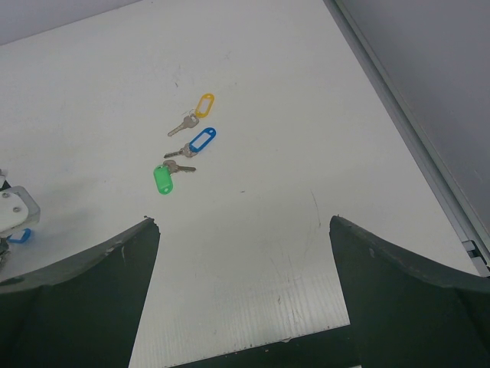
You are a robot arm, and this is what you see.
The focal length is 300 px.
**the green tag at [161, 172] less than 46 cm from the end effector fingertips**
yes

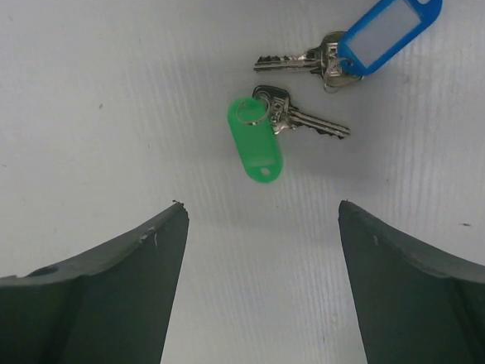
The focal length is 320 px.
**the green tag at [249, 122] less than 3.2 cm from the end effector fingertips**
no

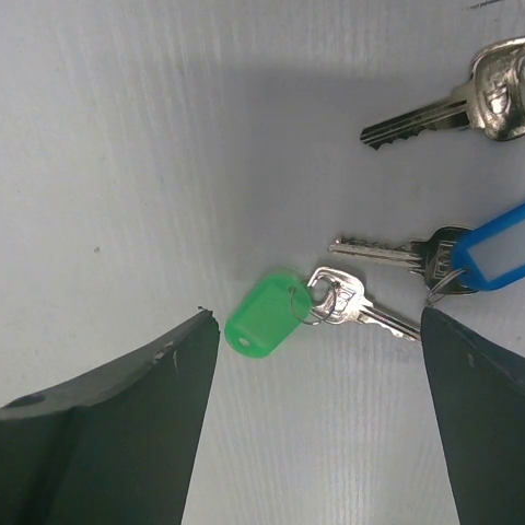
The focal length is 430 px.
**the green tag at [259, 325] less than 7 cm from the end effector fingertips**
yes

